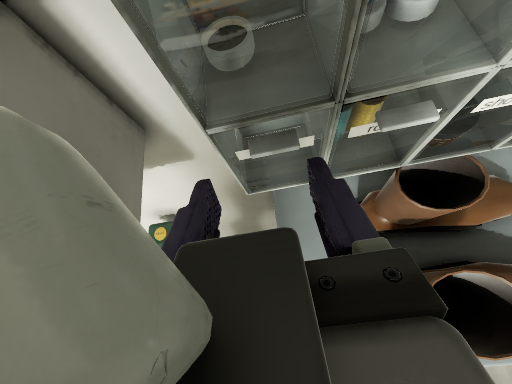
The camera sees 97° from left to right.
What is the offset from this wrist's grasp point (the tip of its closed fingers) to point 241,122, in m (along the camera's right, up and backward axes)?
(-0.014, 0.046, -0.006)

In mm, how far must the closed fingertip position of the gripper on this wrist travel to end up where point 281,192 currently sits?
356

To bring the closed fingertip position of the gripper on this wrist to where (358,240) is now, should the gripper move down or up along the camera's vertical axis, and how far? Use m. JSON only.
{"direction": "down", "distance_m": 0.023}

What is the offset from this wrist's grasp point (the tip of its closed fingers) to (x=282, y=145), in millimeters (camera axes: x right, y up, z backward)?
(17, 32, -18)

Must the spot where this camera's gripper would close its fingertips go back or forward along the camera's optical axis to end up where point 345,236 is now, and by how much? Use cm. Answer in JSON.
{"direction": "back", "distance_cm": 6.9}

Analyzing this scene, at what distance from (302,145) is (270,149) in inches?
1.67

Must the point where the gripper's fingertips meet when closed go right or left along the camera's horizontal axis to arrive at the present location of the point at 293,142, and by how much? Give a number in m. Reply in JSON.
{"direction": "right", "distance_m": 0.025}

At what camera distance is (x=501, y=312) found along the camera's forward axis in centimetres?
25.6

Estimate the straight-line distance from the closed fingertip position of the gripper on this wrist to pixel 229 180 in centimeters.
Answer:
34.7

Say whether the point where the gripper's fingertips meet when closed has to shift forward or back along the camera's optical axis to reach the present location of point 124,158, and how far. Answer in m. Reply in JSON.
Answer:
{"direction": "forward", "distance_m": 0.101}

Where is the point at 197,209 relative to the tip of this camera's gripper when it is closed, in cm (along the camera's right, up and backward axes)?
(-3.6, -1.4, 3.2)

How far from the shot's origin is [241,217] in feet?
2.650

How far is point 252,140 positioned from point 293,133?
0.033 meters

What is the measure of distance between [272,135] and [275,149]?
0.51 inches

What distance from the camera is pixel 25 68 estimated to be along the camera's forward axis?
0.554 ft

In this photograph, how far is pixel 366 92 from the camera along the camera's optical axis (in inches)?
6.01

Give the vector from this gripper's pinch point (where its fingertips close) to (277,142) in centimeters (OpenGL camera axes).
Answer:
(1.3, 3.4, -2.0)

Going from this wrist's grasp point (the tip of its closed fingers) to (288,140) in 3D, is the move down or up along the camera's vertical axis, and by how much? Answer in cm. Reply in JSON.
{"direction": "up", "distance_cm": 3.6}

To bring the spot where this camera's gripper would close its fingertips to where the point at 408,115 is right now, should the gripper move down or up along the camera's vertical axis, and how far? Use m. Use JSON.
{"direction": "up", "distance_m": 0.051}

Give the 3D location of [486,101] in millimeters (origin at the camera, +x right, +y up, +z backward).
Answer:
(181, 71, -178)
